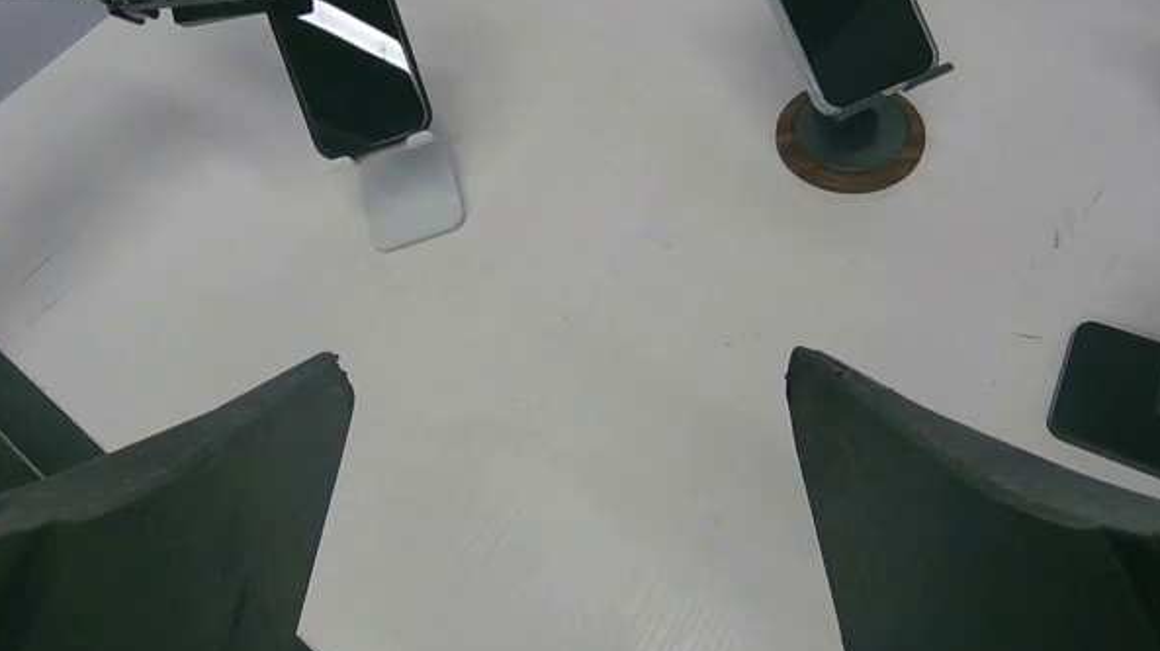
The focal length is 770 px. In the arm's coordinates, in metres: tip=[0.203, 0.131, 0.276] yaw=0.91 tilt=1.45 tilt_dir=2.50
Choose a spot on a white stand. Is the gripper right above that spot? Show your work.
White stand: pixel (411, 198)
Spot straight below the gripper: (666, 604)
Error right in the picture ≈ -0.162 m
Error up in the picture ≈ 0.272 m
Picture right, in the arm's axes = (cos(yaw), sin(yaw)) = (cos(0.91), sin(0.91)) = (0.614, 0.790)
Picture up, in the arm's axes = (-sin(yaw), cos(yaw)) = (-0.790, 0.614)
Move = error right * picture right + error up * picture up = -0.162 * (0.614, 0.790) + 0.272 * (-0.790, 0.614) = (-0.314, 0.039) m
New position = tip + move = (0.203, 0.131) + (-0.314, 0.039) = (-0.111, 0.170) m
Length of the move = sqrt((-0.314)^2 + 0.039^2) = 0.316 m
Lined up (within 0.02 m)? 0.316 >= 0.02, so no
